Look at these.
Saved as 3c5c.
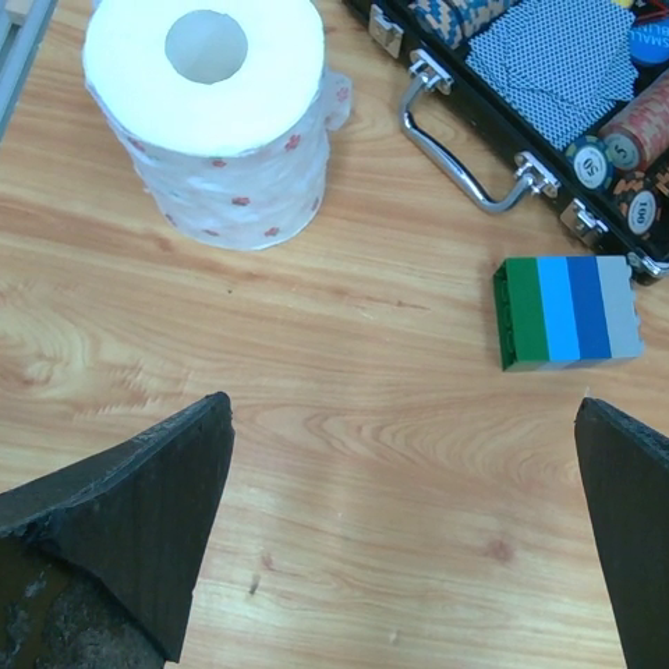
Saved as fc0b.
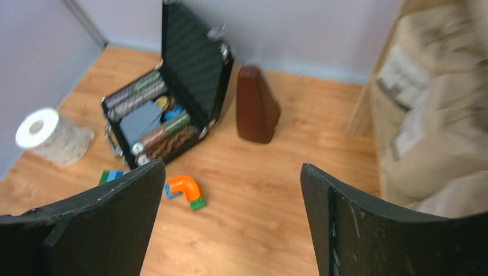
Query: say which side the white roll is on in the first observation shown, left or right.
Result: left
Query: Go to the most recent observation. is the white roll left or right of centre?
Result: left
